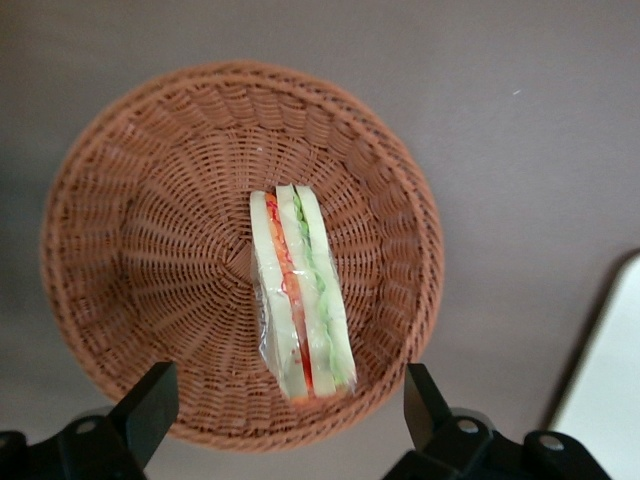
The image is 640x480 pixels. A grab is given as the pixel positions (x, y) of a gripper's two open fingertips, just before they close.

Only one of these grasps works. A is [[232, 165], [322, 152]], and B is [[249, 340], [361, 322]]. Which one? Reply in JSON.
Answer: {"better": "B", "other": "misses"}

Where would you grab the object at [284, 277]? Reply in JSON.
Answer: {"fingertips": [[252, 314], [352, 294]]}

